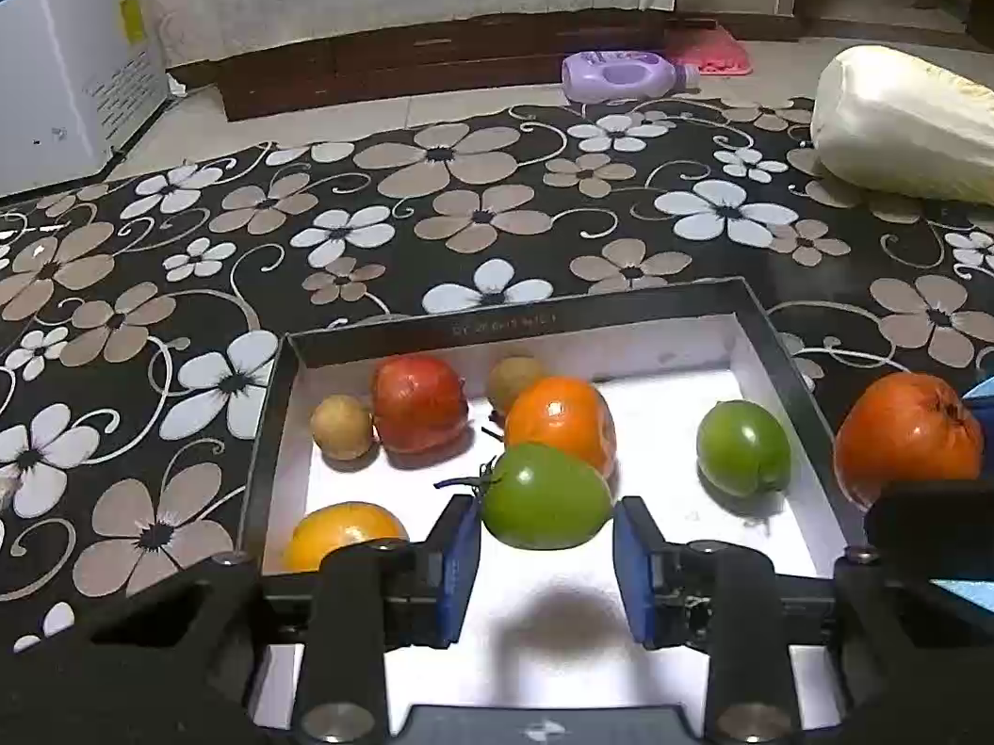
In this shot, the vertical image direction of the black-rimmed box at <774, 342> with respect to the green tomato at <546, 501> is up.
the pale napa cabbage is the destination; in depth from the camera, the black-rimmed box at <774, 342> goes farther
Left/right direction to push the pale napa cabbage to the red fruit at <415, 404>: left.
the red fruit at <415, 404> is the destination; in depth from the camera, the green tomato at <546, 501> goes farther
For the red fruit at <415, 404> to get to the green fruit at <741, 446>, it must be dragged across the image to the right.
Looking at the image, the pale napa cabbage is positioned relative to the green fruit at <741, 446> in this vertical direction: up.
